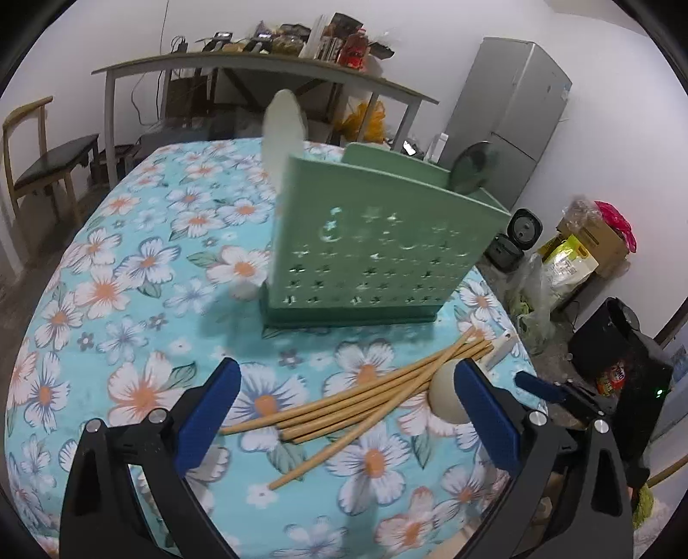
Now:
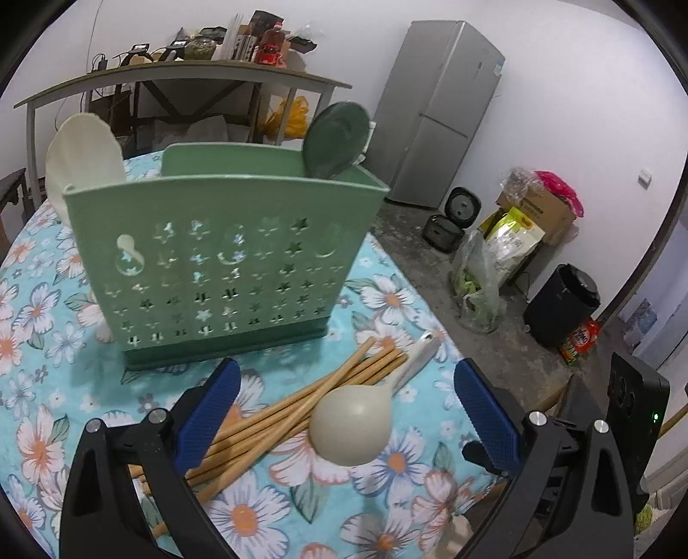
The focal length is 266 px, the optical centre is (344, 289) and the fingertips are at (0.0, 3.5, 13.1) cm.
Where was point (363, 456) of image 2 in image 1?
[463, 418]
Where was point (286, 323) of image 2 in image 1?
[415, 304]
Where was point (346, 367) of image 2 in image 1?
[455, 347]
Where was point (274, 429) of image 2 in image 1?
[405, 387]
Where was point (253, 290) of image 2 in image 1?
[407, 273]
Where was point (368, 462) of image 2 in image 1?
[466, 423]
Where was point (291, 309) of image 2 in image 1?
[422, 293]
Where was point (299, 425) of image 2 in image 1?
[421, 386]
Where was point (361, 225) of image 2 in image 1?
[488, 237]
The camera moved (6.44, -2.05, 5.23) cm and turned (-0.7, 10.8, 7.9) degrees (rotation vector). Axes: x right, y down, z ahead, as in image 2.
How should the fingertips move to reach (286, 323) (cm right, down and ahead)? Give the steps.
Same point in image 1: (415, 304)
Lens distortion: small
Corrected for the turn = (415, 304) rotated by (0.7, -10.8, -7.9) degrees = (365, 294)
Parallax in x = 365 − 286 = 79 px
Pixels from centre = 365 − 344 = 21 px
Depth = (focal length × move right − pixels from centre × move ahead) / parallax = (266 × 6.44 − 21 × 5.23) / 79 = (1713.04 − 109.83) / 79 = 1603.21 / 79 = 20.3 cm
Right of the camera = (x − centre x) × depth / focal length = (286 − 344) × 20.3 / 266 = -4.4 cm
Down from the camera = (y − centre y) × depth / focal length = (323 − 289) × 20.3 / 266 = 2.6 cm
From the fingertips = (right, down, depth) − fingertips = (-4.4, 2.6, 20.3) − (0.0, 3.5, 13.1) = (-4.4, -0.9, 7.2) cm
Between the fingers? no
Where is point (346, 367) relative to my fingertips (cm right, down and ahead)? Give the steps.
Same point in image 1: (455, 347)
Lens distortion: too large to triangulate
Depth ≈ 19.8 cm
Right of the camera ≈ 0.2 cm
Down from the camera ≈ 6.0 cm
From the fingertips = (right, down, depth) − fingertips = (0.2, 6.0, 19.8) − (0.0, 3.5, 13.1) = (0.2, 2.5, 6.7) cm
Between the fingers? no
